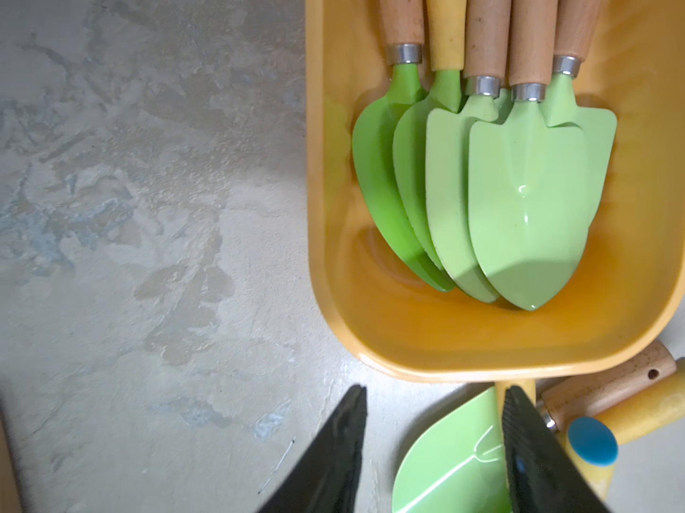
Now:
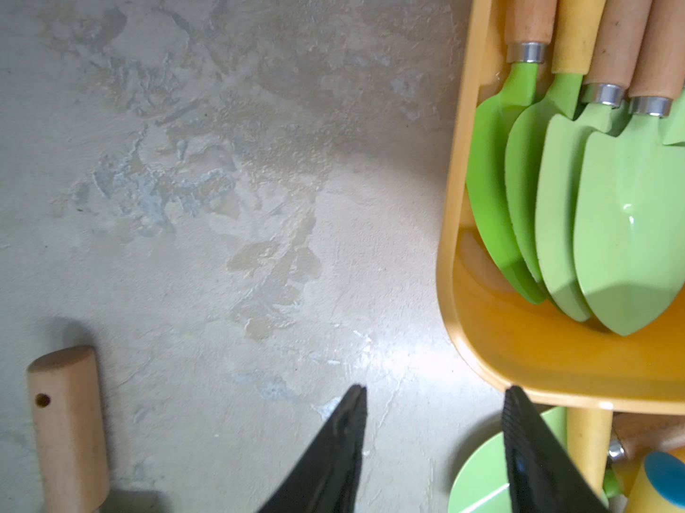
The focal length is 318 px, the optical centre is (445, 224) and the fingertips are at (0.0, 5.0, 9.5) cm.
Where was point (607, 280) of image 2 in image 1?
[509, 259]
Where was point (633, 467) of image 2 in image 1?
[563, 437]
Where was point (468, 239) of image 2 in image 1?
[375, 238]
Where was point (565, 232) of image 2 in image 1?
[462, 219]
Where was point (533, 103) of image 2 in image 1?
[417, 101]
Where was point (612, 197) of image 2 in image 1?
[505, 180]
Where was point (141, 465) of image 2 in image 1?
out of view
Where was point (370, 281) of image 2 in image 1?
[286, 292]
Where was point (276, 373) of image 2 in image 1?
[199, 397]
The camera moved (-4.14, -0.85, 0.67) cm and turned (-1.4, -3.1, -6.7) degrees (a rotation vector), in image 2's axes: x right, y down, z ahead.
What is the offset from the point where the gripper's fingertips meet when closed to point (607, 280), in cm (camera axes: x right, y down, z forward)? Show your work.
In image 1: (509, 259)
Lens distortion: small
With the camera's turn undone = (509, 259) rotated by (1.4, 3.1, 6.7) degrees = (523, 260)
Shift in x = 523 - 607 = -84 px
Pixels from centre = 523 - 445 = 78 px
Depth = (focal length · move right - pixels from centre · move ahead) / shift = (318 · (-4.14) - 78 · 0.67) / (-84) = (-1316.52 - 52.26) / (-84) = -1368.78 / (-84) = 16.3 cm
Right of the camera ≈ 8.4 cm
Down from the camera ≈ 2.7 cm
Offset = (right, down, depth) - fingertips = (8.4, 2.7, 16.3) - (0.0, 5.0, 9.5) = (8.4, -2.3, 6.8) cm
Would the fingertips close on that exact spot? no
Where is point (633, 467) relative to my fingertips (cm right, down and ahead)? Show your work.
In image 1: (563, 437)
Lens distortion: small
With the camera's turn undone = (563, 437) rotated by (1.4, 3.1, 6.7) degrees = (555, 443)
Shift in x = 555 - 633 = -78 px
Pixels from centre = 555 - 445 = 110 px
Depth = (focal length · move right - pixels from centre · move ahead) / shift = (318 · (-4.14) - 110 · 0.67) / (-78) = (-1316.52 - 73.7) / (-78) = -1390.22 / (-78) = 17.8 cm
Right of the camera ≈ 10.6 cm
Down from the camera ≈ 12.8 cm
Offset = (right, down, depth) - fingertips = (10.6, 12.8, 17.8) - (0.0, 5.0, 9.5) = (10.6, 7.8, 8.3) cm
Would the fingertips close on that exact spot? no
